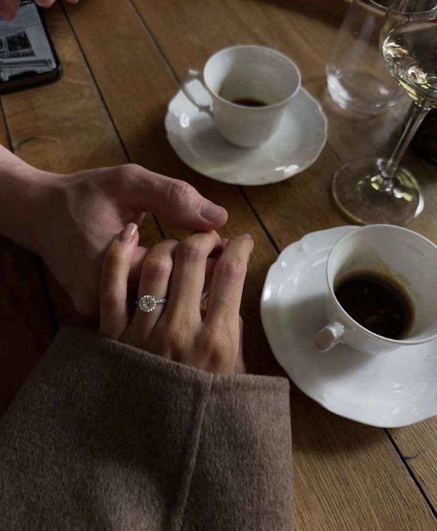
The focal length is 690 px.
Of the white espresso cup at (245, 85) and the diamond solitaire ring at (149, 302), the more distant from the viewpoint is the white espresso cup.
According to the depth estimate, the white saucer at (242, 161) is 541 mm from the camera.
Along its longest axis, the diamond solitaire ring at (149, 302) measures 19 mm.
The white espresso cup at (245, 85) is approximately 82 mm in width.
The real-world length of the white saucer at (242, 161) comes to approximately 125 mm.
